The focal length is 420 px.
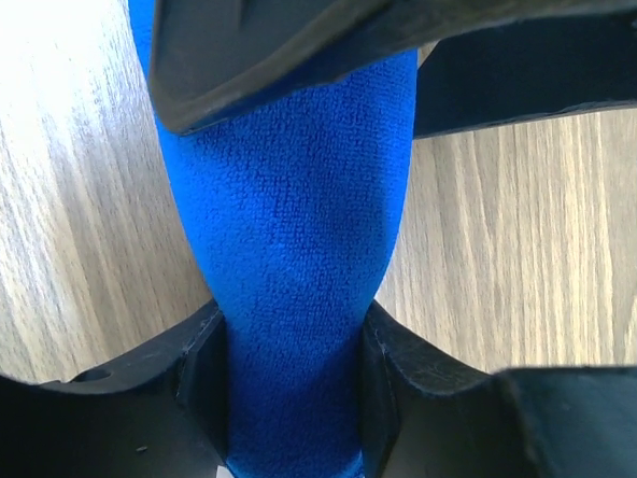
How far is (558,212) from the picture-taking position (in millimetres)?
218

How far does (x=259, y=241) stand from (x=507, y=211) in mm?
151

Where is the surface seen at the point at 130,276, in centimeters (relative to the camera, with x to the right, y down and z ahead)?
(-6.5, 1.3, 14.4)

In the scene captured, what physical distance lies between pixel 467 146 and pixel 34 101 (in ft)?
0.55

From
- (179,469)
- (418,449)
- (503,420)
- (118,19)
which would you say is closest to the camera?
(503,420)

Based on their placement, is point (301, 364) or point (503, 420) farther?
point (301, 364)

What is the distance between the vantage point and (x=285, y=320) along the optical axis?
0.10 metres

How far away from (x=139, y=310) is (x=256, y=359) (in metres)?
0.06

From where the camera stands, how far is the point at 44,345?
136 mm

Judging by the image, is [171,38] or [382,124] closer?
[171,38]

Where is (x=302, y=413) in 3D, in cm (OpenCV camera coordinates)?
(-0.4, 4.5, 10.6)

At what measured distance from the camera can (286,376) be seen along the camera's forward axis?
10.4 centimetres

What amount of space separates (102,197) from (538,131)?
19.6 centimetres

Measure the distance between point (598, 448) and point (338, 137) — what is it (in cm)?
7.6

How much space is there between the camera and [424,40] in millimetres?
44

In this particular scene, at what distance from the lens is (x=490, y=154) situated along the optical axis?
19.7cm

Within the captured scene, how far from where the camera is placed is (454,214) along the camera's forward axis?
0.19 meters

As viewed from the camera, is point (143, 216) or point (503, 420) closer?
point (503, 420)

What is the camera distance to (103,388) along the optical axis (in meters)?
0.06

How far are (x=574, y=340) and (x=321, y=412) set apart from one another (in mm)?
191

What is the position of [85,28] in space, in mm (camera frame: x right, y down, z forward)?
(-74, -66, 132)

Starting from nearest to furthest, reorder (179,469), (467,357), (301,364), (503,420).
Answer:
(503,420) → (179,469) → (301,364) → (467,357)

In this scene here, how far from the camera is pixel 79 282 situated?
0.14 m
